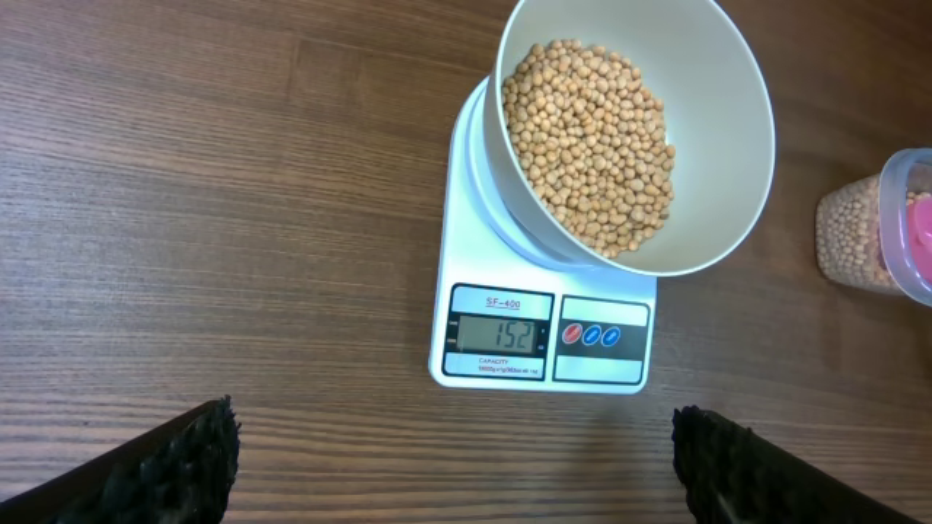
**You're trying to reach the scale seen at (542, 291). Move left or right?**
Hmm, right.

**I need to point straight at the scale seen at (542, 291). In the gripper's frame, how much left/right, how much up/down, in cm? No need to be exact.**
Shift 5 cm to the right and 7 cm down.

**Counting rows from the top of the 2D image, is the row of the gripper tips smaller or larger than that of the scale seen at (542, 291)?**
The row number is larger for the gripper tips.

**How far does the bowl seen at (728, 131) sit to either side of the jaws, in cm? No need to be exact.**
16 cm to the right, approximately.

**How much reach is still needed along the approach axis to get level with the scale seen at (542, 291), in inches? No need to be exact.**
Approximately 7 in.

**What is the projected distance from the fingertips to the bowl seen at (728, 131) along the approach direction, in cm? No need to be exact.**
The bowl seen at (728, 131) is 22 cm ahead.

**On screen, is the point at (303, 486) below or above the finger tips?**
The point at (303, 486) appears below the finger tips in the picture.

